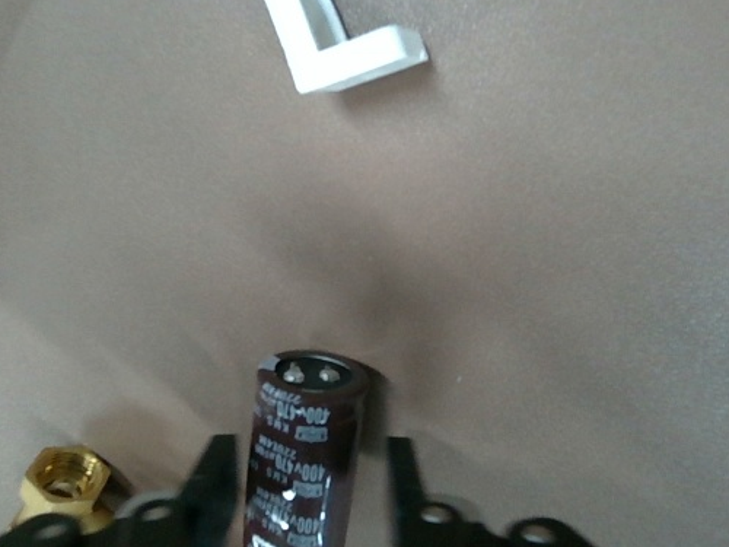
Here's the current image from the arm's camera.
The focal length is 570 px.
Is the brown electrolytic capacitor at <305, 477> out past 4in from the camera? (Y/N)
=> Y
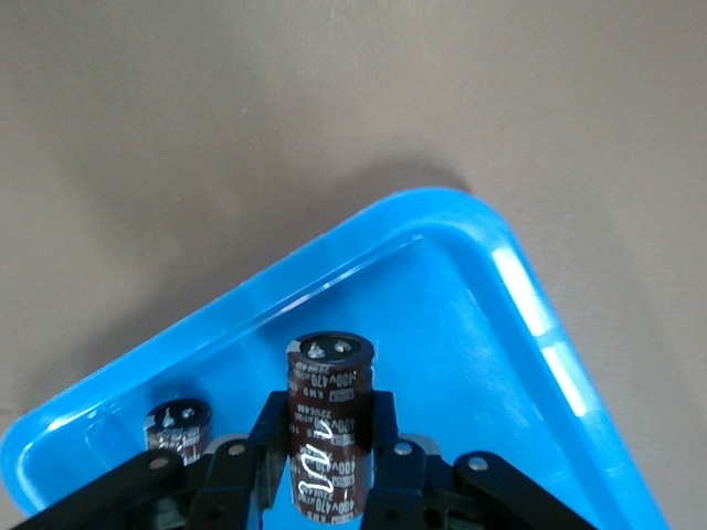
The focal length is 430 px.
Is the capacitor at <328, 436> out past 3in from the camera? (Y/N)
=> Y
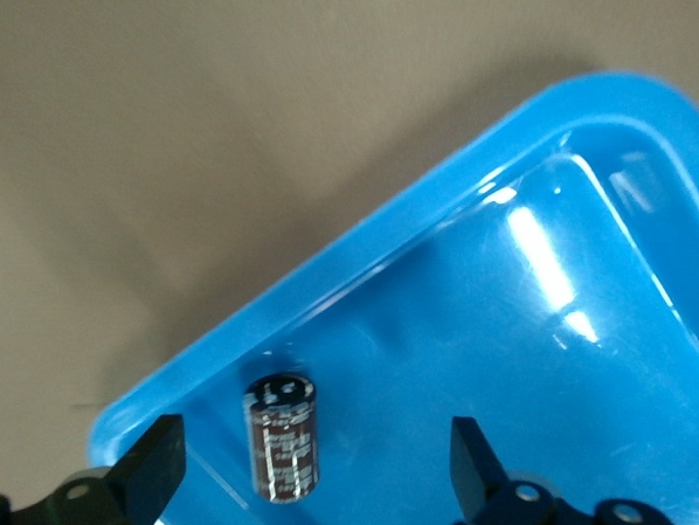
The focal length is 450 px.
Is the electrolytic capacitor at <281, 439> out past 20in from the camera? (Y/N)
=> N
